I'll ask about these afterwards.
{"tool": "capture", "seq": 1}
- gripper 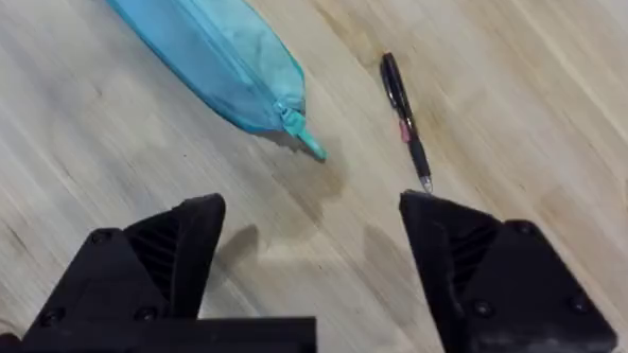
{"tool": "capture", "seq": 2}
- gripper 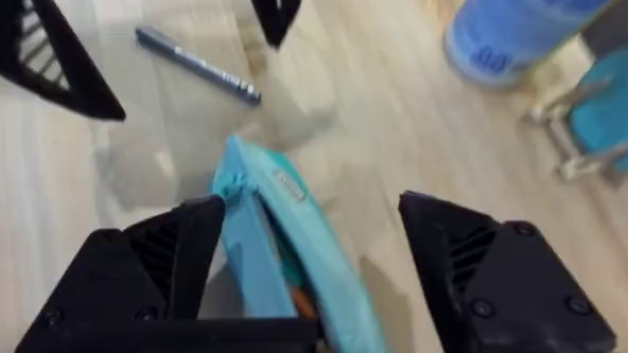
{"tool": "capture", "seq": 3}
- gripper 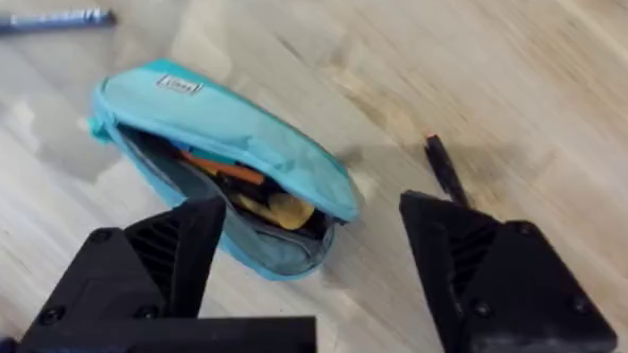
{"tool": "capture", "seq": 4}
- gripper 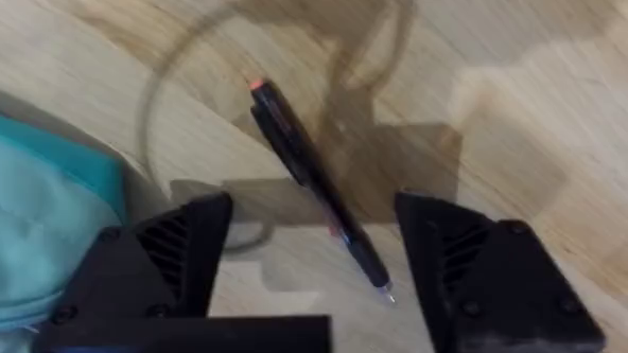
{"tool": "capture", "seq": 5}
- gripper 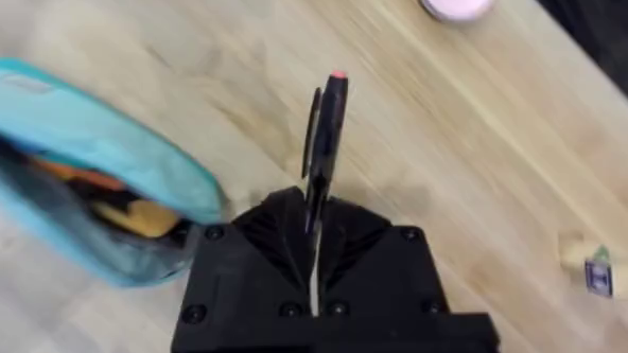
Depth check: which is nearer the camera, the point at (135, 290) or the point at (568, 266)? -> The point at (135, 290).
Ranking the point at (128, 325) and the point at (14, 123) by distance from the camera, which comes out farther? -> The point at (128, 325).
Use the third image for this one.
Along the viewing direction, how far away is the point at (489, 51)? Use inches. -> Approximately 13.6 inches.
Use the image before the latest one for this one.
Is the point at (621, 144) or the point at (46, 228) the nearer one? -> The point at (46, 228).
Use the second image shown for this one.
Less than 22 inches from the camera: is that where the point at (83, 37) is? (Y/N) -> Y.
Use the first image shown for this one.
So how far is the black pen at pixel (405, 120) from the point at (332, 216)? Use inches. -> Approximately 4.7 inches.
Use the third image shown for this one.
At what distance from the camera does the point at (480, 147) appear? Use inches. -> Approximately 13.8 inches.
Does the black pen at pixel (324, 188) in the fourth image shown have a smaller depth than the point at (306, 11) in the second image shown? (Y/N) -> Y.
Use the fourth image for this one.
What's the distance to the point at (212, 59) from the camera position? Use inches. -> Approximately 7.0 inches.
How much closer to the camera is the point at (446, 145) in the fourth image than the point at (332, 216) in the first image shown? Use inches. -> 6.5 inches.
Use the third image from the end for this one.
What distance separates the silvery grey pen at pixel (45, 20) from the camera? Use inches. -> Approximately 14.6 inches.
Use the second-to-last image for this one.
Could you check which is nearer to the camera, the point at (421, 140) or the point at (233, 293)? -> The point at (421, 140).
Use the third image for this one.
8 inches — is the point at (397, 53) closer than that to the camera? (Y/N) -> N.
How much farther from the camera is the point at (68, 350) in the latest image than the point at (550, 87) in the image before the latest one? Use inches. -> 6.2 inches.
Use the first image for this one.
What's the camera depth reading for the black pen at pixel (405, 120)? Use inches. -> Approximately 14.9 inches.
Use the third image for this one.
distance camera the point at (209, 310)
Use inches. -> Approximately 15.1 inches.
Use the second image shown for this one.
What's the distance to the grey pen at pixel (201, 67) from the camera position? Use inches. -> Approximately 15.3 inches.
